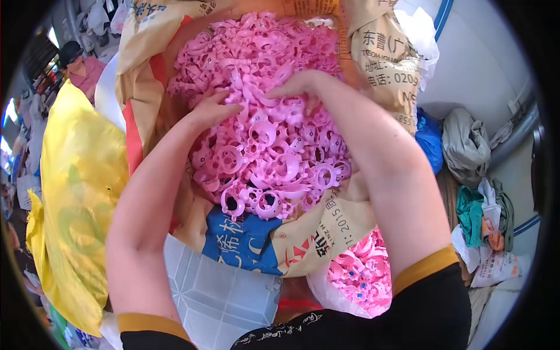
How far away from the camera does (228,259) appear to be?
0.884ft

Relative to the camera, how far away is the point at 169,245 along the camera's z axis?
0.38 meters

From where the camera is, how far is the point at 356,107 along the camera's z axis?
0.667 feet

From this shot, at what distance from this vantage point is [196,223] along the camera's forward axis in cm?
27.0

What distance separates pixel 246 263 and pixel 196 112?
28.5 centimetres

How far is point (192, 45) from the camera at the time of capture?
0.41 metres

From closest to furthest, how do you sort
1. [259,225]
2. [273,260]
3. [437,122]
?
[273,260], [259,225], [437,122]

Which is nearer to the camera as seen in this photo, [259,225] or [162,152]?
[162,152]

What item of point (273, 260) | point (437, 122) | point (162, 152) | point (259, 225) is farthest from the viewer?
point (437, 122)

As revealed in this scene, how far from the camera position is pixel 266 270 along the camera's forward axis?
291 mm

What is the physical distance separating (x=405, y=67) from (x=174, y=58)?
559 mm

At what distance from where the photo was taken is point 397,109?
209 mm

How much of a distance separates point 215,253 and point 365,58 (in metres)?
0.40

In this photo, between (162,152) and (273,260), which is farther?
(273,260)

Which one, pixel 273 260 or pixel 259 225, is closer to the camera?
pixel 273 260

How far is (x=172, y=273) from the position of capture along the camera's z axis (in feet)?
1.13

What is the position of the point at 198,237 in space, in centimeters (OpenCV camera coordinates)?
(-12.3, 10.8, 26.0)

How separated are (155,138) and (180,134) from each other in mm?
104

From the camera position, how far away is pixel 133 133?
0.23 m

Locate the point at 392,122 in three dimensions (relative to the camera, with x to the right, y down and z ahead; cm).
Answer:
(13.7, -5.6, 16.7)

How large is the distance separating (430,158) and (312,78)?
1.17m

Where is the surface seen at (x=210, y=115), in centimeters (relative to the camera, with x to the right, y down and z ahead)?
(-11.4, -10.0, 30.0)

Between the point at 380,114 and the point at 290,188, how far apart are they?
0.930 ft
